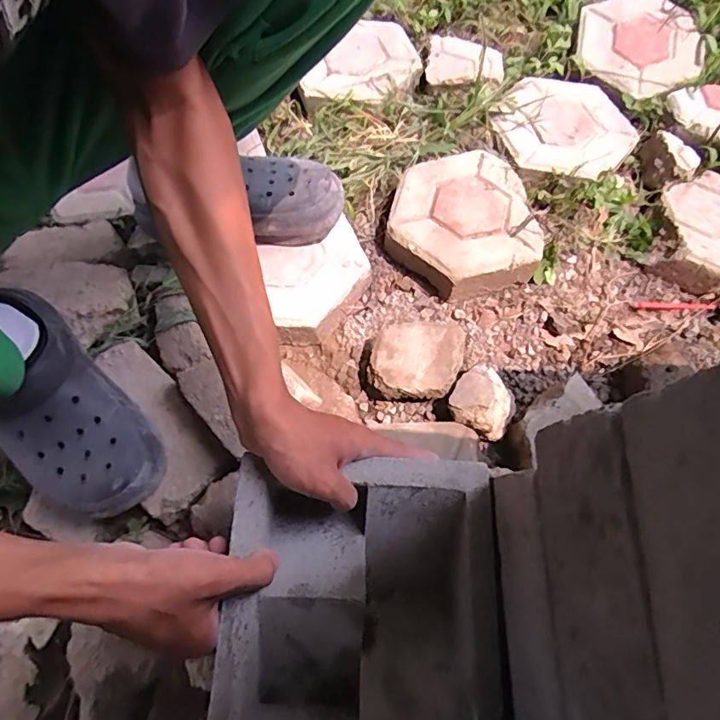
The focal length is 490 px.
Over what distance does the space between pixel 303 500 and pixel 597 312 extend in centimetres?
44.2

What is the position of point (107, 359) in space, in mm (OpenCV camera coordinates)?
(-295, -2, 585)

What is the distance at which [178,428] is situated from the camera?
552mm

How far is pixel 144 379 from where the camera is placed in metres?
0.58

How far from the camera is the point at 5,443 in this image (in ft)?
1.57

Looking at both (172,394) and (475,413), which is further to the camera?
(172,394)

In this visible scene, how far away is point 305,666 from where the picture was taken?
14.82 inches

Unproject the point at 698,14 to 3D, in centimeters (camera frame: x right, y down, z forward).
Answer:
(54.1, -55.4, 74.2)

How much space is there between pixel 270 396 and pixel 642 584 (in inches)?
9.85

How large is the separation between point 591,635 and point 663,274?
556 millimetres

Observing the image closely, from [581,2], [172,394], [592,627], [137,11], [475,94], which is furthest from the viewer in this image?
[581,2]

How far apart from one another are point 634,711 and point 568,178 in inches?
24.72

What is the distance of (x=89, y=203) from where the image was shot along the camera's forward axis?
0.71 metres

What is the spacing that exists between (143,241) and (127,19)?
47.4cm

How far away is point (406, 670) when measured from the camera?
36.5 centimetres

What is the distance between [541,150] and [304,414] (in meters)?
0.54

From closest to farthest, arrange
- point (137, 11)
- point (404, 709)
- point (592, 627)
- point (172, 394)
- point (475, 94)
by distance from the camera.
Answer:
point (592, 627)
point (137, 11)
point (404, 709)
point (172, 394)
point (475, 94)

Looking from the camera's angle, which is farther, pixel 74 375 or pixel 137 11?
pixel 74 375

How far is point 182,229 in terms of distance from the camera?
354mm

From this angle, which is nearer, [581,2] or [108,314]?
[108,314]

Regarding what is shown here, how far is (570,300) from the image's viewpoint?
24.36 inches

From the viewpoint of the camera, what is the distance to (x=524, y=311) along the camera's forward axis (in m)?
0.61

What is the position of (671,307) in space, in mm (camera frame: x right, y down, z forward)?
(403, -69, 611)
